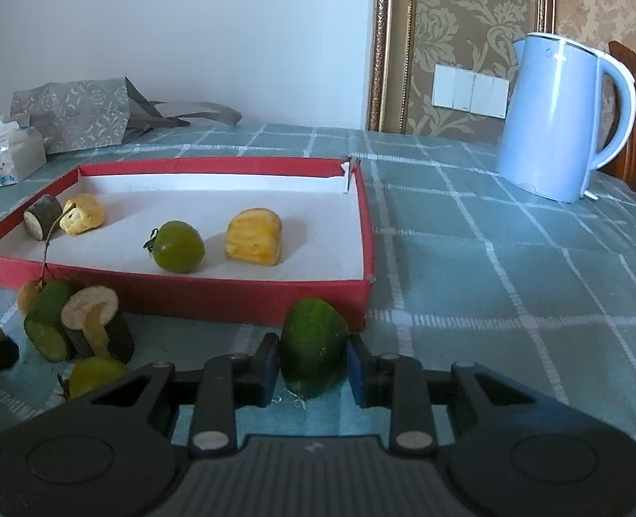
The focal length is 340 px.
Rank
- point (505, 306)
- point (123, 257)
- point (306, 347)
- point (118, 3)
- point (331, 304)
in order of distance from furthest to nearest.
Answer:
point (118, 3)
point (123, 257)
point (505, 306)
point (331, 304)
point (306, 347)

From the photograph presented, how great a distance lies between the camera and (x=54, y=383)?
139 millimetres

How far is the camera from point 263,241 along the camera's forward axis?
22.9 centimetres

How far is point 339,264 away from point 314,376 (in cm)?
12.0

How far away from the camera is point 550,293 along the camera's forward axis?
8.92 inches

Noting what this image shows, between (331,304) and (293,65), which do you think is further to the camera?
(293,65)

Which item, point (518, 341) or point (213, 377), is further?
point (518, 341)

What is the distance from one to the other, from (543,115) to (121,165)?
0.541 meters

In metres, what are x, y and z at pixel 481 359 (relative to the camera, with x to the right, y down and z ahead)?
(0.093, 0.057, 0.176)

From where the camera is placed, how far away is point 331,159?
1.080ft

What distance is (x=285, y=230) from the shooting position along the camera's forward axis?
0.277 meters

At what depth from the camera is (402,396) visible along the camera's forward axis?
0.074 metres

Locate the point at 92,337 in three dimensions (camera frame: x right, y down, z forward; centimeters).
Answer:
(-10.7, 3.8, 13.7)

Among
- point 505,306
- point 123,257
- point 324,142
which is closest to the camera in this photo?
point 505,306

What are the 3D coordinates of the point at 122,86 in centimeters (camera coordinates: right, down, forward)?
(-31.3, -27.8, 44.5)

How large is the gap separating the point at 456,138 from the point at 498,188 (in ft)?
1.063

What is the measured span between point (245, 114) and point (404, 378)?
2.611 feet

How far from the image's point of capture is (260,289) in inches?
6.82

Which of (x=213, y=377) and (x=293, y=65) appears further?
(x=293, y=65)

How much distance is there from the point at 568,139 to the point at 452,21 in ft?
1.212

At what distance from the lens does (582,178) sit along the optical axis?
39.0 centimetres

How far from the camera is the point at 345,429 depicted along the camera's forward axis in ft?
0.460

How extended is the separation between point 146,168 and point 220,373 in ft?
1.064
